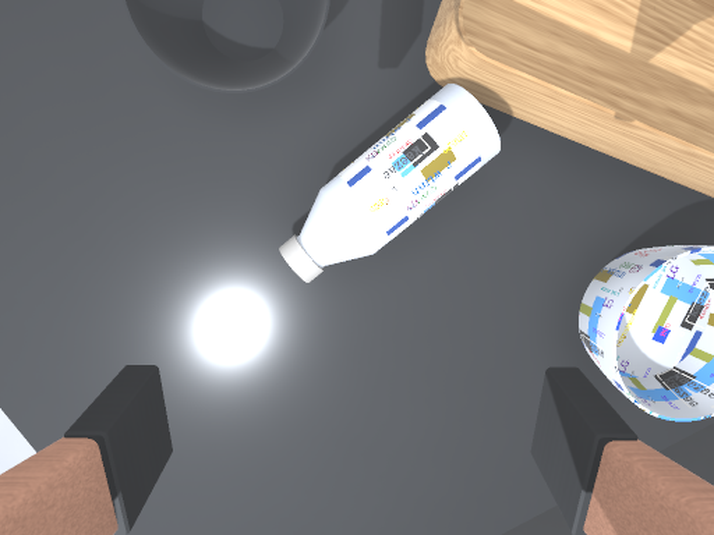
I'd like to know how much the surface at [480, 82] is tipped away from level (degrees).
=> 90 deg.
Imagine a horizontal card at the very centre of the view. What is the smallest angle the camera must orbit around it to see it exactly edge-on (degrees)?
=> 78 deg.
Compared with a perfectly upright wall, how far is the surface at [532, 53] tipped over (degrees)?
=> 90 deg.
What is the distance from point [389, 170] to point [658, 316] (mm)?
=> 250 millimeters.
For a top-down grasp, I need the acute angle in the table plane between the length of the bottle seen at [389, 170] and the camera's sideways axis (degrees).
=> 39 deg.
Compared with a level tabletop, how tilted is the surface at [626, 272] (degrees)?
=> 81 deg.
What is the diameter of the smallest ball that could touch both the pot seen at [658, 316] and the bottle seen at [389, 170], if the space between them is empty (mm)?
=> 123 millimeters.
